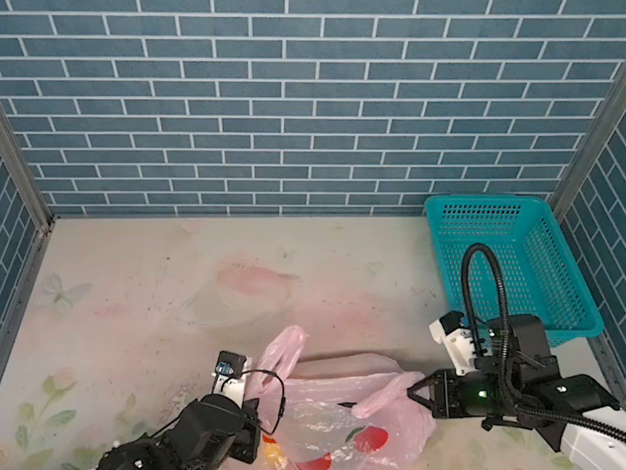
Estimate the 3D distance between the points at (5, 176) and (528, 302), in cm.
112.2
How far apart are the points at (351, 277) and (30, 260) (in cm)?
73.0
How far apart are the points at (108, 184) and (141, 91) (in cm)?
26.4
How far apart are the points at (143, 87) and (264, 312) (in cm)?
49.4
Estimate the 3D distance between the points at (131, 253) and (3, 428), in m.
0.43
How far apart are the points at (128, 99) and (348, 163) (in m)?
0.47
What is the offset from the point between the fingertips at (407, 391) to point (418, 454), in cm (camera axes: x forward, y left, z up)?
-2.9, -0.9, -8.5
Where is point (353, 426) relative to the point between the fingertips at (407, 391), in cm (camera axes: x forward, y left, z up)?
-4.0, 8.9, -4.1
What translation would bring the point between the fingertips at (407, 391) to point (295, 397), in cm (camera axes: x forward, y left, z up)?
-0.7, 17.1, -0.7
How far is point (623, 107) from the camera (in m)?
1.03
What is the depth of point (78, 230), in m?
1.24
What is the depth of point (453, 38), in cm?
95.1
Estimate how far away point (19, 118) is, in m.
1.08
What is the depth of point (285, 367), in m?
0.78
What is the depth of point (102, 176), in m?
1.19
